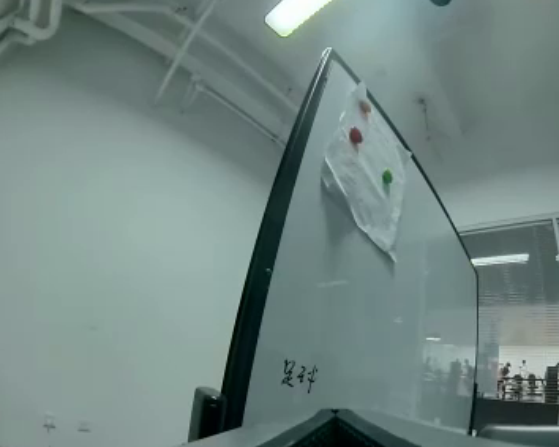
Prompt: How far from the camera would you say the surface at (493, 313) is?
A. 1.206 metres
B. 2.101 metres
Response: A

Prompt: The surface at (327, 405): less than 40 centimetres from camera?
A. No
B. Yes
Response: B

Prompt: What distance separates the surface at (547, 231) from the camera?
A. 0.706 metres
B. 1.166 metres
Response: B

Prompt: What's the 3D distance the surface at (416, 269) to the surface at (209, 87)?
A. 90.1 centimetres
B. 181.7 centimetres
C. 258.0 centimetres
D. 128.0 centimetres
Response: C

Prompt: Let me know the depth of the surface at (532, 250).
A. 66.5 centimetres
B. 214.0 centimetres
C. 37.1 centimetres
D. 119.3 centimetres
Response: D

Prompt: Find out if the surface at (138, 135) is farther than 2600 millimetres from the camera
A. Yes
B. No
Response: B

